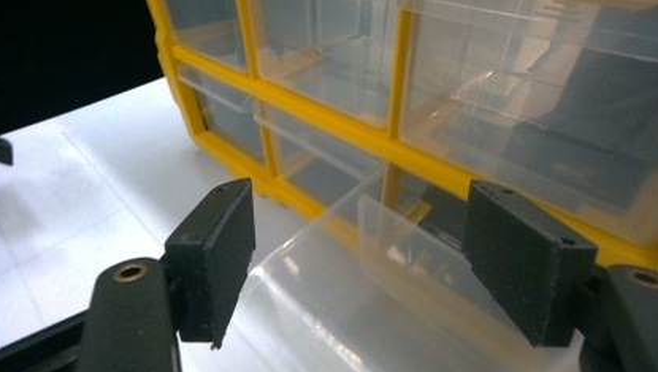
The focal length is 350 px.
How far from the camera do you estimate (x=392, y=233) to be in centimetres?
18.4

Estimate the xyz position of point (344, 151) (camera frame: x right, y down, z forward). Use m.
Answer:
(0.010, -0.022, 0.215)

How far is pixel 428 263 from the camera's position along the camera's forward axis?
0.179 metres

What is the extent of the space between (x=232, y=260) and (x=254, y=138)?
9.62 inches

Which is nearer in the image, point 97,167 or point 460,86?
point 460,86

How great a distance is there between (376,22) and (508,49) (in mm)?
62

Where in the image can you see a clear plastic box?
(373,288)

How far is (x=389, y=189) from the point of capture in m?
0.204

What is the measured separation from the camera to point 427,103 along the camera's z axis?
0.543 feet

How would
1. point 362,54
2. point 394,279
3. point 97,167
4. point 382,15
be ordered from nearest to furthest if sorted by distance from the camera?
point 382,15 < point 362,54 < point 394,279 < point 97,167

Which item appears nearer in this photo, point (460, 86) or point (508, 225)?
point (508, 225)

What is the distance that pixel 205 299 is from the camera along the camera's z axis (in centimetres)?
7.0

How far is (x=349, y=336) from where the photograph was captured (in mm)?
233

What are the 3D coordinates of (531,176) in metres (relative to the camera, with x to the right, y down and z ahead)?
(0.087, -0.004, 0.147)

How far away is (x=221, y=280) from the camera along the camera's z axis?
0.076 meters

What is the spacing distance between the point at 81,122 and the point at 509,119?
509 millimetres

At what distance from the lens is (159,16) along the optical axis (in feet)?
0.981

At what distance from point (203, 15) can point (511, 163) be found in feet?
0.790
